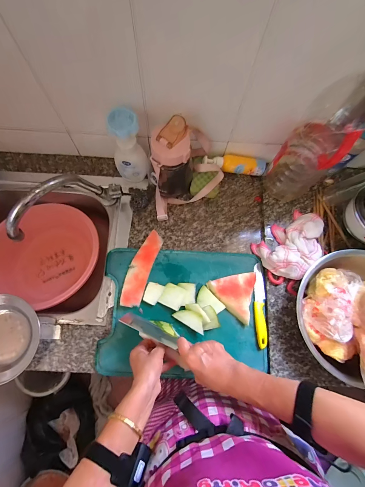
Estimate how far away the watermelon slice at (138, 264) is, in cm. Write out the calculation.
Endpoints: (155, 230), (126, 306)
True size: about 20.0 cm
Size in pixels = sqrt((155 - 126)^2 + (306 - 230)^2) = 81 px
Focal length: about 230 px
Depth = focal length * true size / size in pixels = 230 * 20.0 / 81 = 56.8 cm
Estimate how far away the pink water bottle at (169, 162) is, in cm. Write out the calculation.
Endpoints: (174, 114), (179, 198)
True size: about 19.9 cm
Size in pixels = sqrt((179 - 174)^2 + (198 - 114)^2) = 84 px
Depth = focal length * true size / size in pixels = 230 * 19.9 / 84 = 54.5 cm
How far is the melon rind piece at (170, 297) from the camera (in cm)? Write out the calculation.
Endpoints: (161, 293), (184, 304)
True size: about 6.0 cm
Size in pixels = sqrt((184 - 161)^2 + (304 - 293)^2) = 25 px
Depth = focal length * true size / size in pixels = 230 * 6.0 / 25 = 55.2 cm
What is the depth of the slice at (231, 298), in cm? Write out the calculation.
Endpoints: (245, 272), (245, 325)
True size: about 12.5 cm
Size in pixels = 325 - 272 = 53 px
Depth = focal length * true size / size in pixels = 230 * 12.5 / 53 = 54.2 cm
